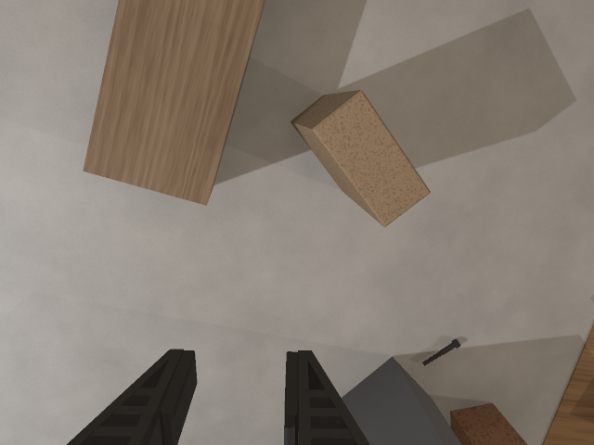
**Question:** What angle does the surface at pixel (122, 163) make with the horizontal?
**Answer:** About 0 deg.

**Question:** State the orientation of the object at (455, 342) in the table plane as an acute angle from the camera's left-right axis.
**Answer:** About 33 deg.

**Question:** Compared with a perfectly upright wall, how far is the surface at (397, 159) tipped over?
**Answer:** About 90 deg.

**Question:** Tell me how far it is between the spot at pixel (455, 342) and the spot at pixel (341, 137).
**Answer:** About 8 in.

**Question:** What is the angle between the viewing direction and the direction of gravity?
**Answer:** About 17 deg.

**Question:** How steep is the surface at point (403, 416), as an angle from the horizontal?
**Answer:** About 90 deg.

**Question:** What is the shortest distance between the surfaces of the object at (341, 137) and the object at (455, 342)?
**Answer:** About 6 in.

